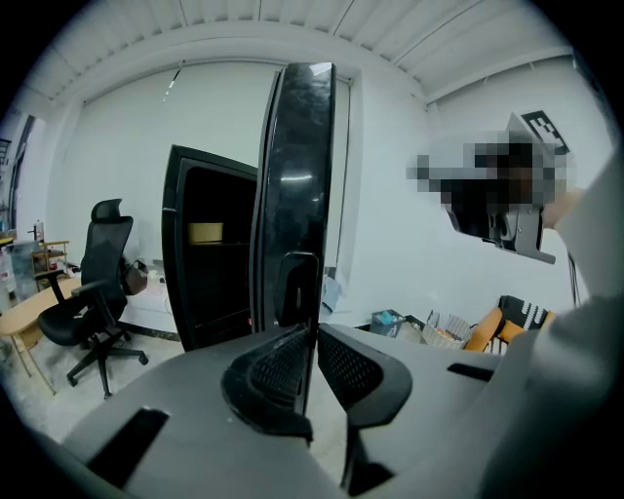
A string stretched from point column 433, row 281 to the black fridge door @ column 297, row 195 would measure 77 inches.
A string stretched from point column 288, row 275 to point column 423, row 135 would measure 79 inches.
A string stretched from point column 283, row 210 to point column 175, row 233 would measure 9 inches.
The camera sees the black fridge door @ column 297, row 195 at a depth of 4 inches.
